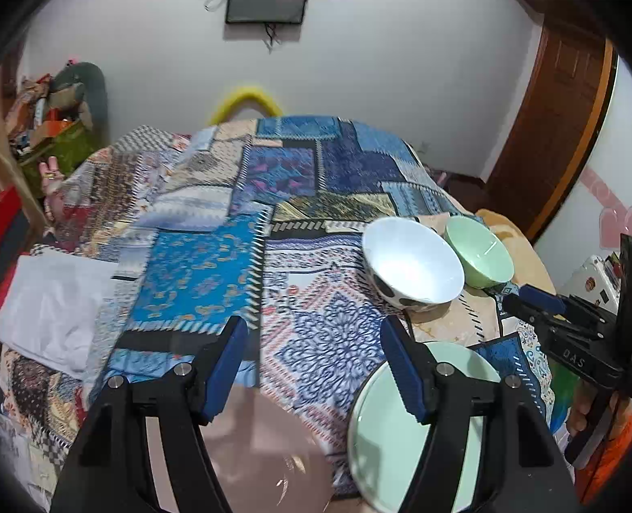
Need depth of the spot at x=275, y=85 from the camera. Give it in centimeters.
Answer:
116.0
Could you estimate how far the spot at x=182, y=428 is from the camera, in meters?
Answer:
0.048
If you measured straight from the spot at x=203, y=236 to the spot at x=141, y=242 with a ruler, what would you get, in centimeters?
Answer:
13.9
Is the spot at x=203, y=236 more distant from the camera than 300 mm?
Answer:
yes
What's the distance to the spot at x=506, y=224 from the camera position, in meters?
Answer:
0.420
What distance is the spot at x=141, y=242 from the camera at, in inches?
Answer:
16.3
